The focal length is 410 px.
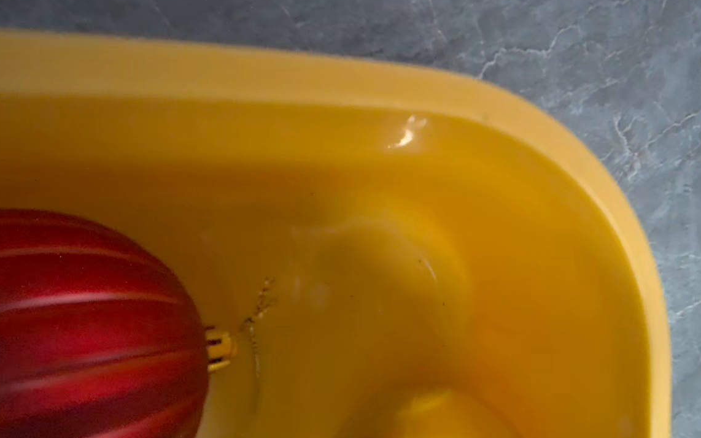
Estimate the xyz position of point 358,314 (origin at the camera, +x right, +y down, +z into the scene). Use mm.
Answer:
(3, 26, 116)

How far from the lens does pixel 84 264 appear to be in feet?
0.252

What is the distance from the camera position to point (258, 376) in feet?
0.369

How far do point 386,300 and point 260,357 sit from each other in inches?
1.44

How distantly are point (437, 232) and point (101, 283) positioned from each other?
0.257ft

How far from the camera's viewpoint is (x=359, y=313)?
0.116 metres

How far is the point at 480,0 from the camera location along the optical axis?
0.129 metres

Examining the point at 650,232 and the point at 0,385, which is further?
the point at 650,232

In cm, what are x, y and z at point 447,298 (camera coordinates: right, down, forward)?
(3.0, 2.3, 12.0)

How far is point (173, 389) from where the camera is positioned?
0.256ft

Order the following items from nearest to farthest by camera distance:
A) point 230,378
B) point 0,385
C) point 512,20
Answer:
point 0,385 → point 230,378 → point 512,20

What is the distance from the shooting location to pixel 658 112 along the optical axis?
0.473 feet

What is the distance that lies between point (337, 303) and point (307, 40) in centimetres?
6.7

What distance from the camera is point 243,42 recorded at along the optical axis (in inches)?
4.58

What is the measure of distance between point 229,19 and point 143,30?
1.9cm

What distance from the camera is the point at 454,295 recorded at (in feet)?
0.394

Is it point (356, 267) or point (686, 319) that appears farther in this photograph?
point (686, 319)

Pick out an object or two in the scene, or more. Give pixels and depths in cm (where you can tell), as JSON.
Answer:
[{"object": "ribbed red bauble", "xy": [2, 406], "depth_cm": 6.3}, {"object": "glossy yellow plastic tray", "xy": [557, 169]}]
